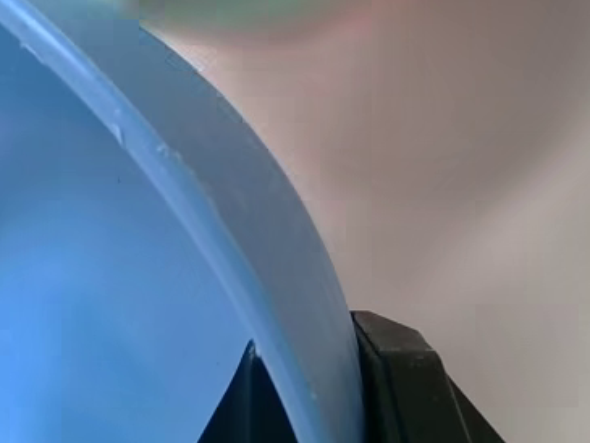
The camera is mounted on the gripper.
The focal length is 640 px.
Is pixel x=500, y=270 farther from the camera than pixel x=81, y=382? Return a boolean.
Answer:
True
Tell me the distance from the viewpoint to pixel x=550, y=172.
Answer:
Approximately 16.3cm
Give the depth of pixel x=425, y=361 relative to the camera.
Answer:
Approximately 7.3cm
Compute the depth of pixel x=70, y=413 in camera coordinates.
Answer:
Approximately 14.4cm
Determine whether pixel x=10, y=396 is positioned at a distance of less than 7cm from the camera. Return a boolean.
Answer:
False
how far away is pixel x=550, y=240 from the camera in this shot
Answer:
Approximately 16.5cm
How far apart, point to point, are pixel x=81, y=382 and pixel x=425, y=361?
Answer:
Approximately 9.7cm
